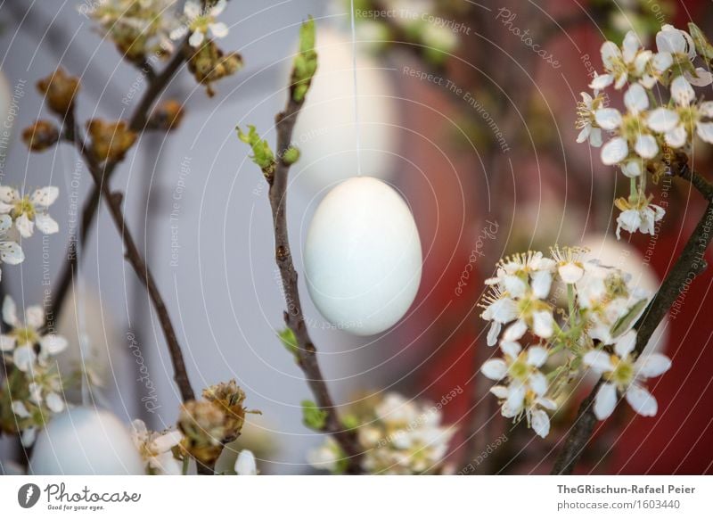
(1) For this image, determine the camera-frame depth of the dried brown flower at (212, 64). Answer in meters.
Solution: 0.40 m
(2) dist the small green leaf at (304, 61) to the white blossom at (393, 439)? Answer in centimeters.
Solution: 14 cm
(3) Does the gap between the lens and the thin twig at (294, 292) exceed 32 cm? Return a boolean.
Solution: true
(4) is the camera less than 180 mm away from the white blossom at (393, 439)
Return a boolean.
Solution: false
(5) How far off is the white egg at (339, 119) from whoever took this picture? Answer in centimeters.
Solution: 40 cm
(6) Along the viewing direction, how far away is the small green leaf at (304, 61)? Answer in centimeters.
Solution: 40 cm
